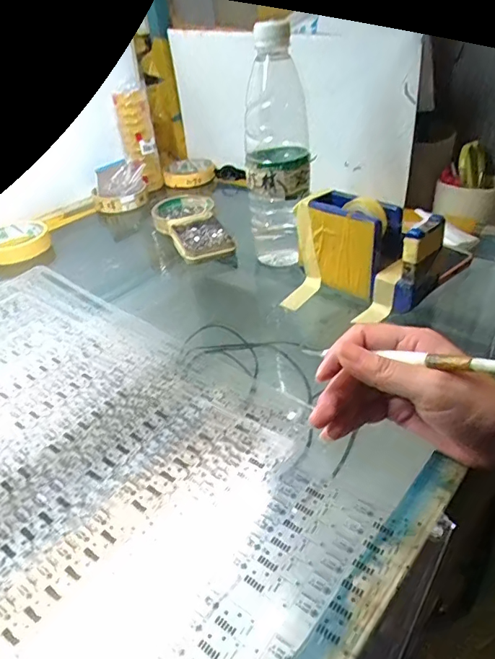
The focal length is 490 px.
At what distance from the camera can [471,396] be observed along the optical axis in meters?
0.270

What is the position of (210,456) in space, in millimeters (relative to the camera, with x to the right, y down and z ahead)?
(-25, 85, 326)

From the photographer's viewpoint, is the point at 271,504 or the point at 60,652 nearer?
the point at 60,652

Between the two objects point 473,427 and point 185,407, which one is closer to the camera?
point 473,427

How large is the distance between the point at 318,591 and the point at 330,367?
0.121 metres

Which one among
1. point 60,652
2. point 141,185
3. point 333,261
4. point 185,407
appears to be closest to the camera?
point 60,652

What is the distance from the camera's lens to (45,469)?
33.1cm

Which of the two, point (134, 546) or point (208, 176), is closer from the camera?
point (134, 546)

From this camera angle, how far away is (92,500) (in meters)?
0.307

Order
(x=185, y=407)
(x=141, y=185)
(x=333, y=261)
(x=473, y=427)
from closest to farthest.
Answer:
(x=473, y=427) → (x=185, y=407) → (x=333, y=261) → (x=141, y=185)

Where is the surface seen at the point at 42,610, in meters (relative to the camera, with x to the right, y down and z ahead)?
(-0.106, 0.146, 0.253)

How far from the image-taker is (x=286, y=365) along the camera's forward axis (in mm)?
666

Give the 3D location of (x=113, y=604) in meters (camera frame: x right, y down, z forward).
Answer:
(-0.069, 0.143, 0.252)

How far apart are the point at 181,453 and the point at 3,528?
11.5 centimetres

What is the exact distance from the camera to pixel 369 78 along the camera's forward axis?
1.885 ft

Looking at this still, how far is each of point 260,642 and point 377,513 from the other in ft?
0.310

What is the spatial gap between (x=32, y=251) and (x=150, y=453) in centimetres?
42.3

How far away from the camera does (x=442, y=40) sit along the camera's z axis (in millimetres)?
604

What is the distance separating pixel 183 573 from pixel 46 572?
78 millimetres

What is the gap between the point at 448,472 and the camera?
12.02 inches

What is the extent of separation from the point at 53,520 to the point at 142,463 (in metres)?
0.063

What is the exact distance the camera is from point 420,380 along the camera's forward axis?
0.898ft

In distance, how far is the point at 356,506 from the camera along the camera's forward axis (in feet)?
0.937
